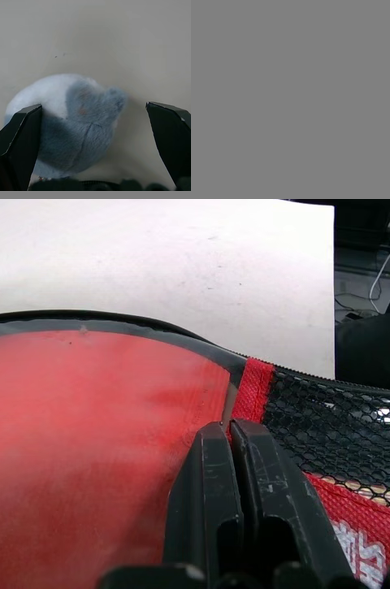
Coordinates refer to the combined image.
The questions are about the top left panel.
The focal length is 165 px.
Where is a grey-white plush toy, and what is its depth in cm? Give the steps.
Pixel: (70, 137)
Opposite edges: (40, 176), (77, 74)
Span in pixels = √((77 − 40)² + (176 − 74)²) = 109 px
Real span ≈ 6.2 cm
Distance from the camera = focal length × real span / span in pixels = 165 × 6.2 / 109 = 9.4 cm
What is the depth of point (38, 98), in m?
0.095
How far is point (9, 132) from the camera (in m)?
0.065
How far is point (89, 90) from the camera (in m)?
0.091
